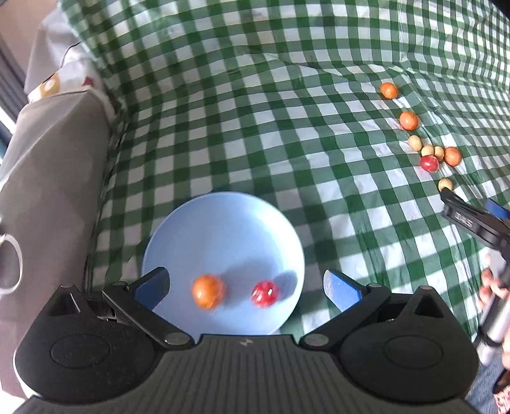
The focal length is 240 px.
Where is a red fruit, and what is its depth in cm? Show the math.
Location: (264, 294)
Edge pixels: (251, 293), (279, 293)
Size in pixels = 279 - 251 = 28 px
Real size: about 3.0 cm
Depth = focal length * real size / size in pixels = 240 * 3.0 / 28 = 25.7 cm
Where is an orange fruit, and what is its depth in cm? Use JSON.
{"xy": [408, 118], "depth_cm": 33.9}
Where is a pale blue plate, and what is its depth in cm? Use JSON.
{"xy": [236, 238], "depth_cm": 30.2}
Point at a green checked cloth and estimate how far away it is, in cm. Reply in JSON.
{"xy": [259, 98], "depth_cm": 42.3}
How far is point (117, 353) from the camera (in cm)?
4.7
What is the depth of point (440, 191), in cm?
29.4
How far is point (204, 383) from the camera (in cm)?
4.3
